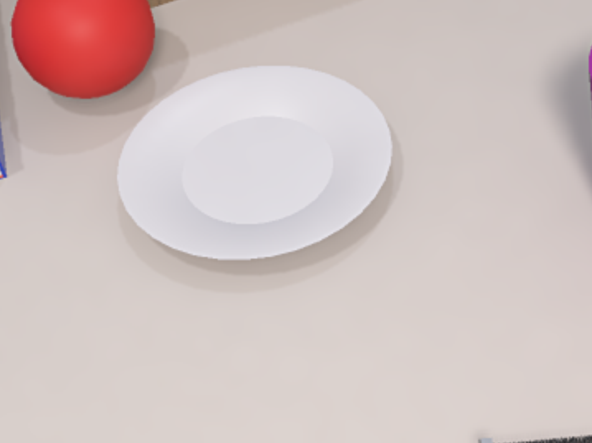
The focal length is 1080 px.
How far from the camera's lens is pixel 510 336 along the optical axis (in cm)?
49.8

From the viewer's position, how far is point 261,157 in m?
0.59

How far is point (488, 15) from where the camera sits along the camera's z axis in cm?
65.9

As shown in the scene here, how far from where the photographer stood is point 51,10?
1.947ft

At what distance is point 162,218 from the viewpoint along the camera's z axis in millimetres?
557

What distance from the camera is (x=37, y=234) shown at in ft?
1.89

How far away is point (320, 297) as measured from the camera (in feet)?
1.73
